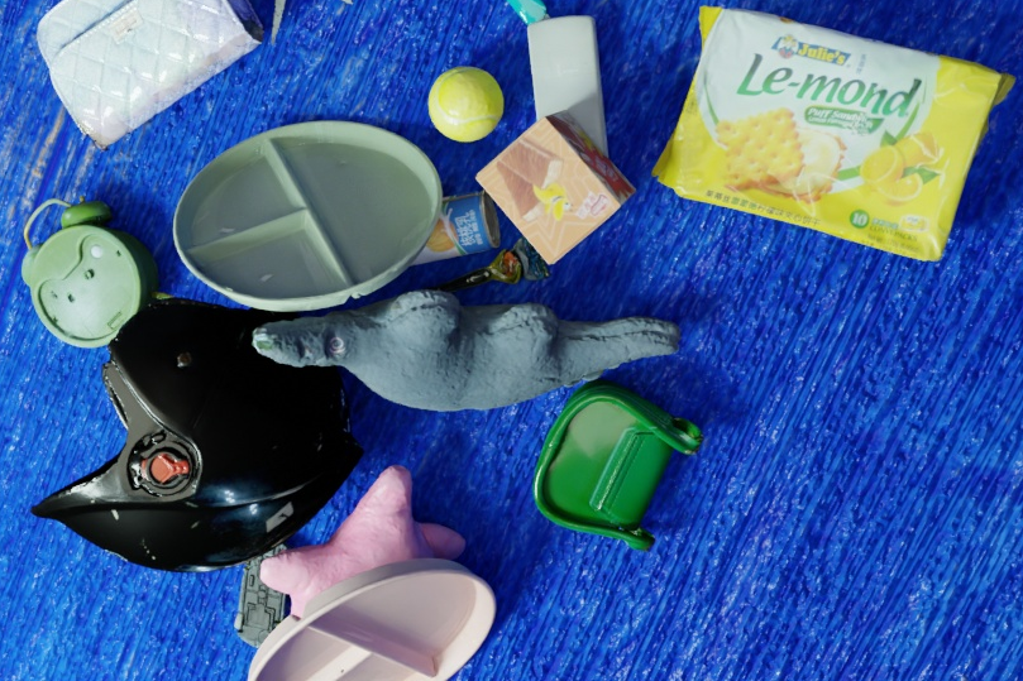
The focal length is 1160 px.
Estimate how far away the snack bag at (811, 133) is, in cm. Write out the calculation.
Edges: (687, 91), (969, 167)
Actual span ≈ 23.4 cm
Apparent span = sqrt((969 - 687)^2 + (167 - 91)^2) = 292 px
Distance from the camera = focal length * actual span / apparent span = 1160 * 23.4 / 292 = 93.0 cm
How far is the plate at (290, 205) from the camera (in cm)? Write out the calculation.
Edges: (174, 212), (439, 212)
Actual span ≈ 22.5 cm
Apparent span = 439 - 174 = 265 px
Distance from the camera = focal length * actual span / apparent span = 1160 * 22.5 / 265 = 98.5 cm
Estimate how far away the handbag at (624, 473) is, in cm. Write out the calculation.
Edges: (637, 393), (570, 530)
Actual span ≈ 13.0 cm
Apparent span = sqrt((637 - 570)^2 + (530 - 393)^2) = 153 px
Distance from the camera = focal length * actual span / apparent span = 1160 * 13.0 / 153 = 98.6 cm
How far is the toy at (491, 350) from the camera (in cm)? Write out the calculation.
Edges: (251, 342), (681, 342)
Actual span ≈ 36.1 cm
Apparent span = 681 - 251 = 430 px
Distance from the camera = focal length * actual span / apparent span = 1160 * 36.1 / 430 = 97.4 cm
